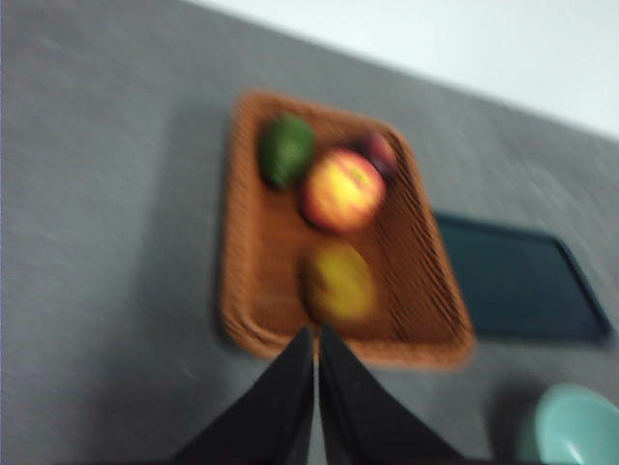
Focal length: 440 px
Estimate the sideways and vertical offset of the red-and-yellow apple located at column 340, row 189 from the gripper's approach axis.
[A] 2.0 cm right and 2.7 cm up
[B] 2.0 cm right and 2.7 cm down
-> B
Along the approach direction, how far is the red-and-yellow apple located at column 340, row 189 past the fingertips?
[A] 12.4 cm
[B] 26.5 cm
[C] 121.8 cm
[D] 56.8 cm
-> B
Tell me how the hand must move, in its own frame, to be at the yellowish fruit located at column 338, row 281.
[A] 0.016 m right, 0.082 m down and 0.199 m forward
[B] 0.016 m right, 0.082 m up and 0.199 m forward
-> A
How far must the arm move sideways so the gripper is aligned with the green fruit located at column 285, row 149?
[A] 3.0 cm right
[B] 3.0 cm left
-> B
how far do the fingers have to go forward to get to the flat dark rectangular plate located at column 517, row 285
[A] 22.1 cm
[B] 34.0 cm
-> B
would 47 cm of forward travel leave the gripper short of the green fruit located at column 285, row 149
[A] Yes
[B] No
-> B
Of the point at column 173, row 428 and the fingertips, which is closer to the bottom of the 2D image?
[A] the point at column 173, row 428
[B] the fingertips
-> A
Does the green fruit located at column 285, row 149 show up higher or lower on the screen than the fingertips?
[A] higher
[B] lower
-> A
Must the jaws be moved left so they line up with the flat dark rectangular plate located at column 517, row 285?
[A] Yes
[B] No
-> B
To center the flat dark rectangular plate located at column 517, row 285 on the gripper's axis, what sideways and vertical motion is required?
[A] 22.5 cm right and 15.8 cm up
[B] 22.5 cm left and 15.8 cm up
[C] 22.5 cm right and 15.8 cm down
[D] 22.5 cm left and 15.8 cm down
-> C
